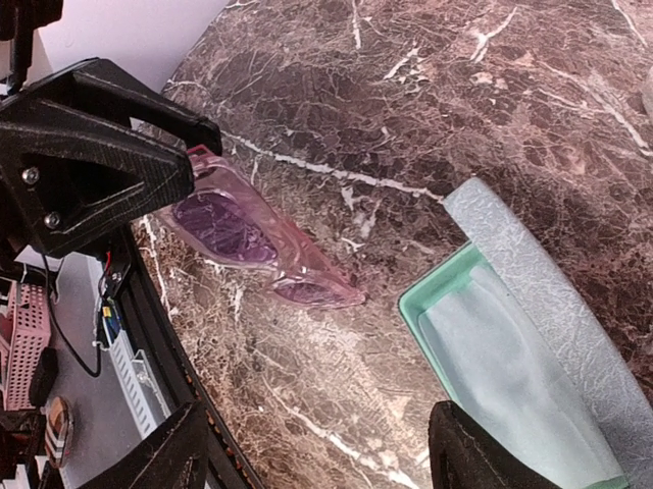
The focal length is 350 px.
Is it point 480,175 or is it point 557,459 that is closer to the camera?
point 557,459

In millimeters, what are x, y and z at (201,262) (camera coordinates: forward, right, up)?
(319, -110, -16)

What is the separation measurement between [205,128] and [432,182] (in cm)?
14.8

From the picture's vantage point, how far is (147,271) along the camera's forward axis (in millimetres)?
376

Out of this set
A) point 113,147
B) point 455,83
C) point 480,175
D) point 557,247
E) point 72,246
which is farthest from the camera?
point 455,83

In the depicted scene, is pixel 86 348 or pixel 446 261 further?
pixel 86 348

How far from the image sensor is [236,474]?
23.5 cm

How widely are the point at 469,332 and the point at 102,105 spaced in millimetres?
205

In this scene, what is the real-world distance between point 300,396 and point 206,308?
12.4cm

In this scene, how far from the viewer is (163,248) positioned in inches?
14.44

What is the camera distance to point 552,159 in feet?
0.560

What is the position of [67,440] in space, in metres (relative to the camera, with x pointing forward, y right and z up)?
(0.397, -0.396, -0.310)

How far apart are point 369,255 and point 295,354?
0.282 ft

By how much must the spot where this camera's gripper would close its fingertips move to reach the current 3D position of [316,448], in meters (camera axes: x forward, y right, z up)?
(0.113, -0.001, -0.084)

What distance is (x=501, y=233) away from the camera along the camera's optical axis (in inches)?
4.06

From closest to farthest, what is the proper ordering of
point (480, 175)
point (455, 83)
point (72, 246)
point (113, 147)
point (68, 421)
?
point (113, 147) < point (72, 246) < point (480, 175) < point (455, 83) < point (68, 421)

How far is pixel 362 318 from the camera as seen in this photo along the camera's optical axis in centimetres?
21.5

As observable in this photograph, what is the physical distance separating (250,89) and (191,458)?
0.363m

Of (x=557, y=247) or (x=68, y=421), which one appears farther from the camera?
(x=68, y=421)

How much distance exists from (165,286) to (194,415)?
29.0 cm

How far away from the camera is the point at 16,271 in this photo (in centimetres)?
53.0

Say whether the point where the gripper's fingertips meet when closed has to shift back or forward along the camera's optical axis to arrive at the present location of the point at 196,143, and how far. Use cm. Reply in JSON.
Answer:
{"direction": "forward", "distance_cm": 2.8}

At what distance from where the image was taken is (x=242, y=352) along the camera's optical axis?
263 mm

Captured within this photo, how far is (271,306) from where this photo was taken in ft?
0.847

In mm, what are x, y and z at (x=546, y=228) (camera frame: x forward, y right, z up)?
(165, 127, 9)

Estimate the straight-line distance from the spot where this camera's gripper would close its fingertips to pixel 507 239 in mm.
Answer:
82

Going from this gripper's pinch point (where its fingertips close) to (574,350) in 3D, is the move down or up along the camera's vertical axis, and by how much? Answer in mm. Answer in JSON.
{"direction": "up", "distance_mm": 20}
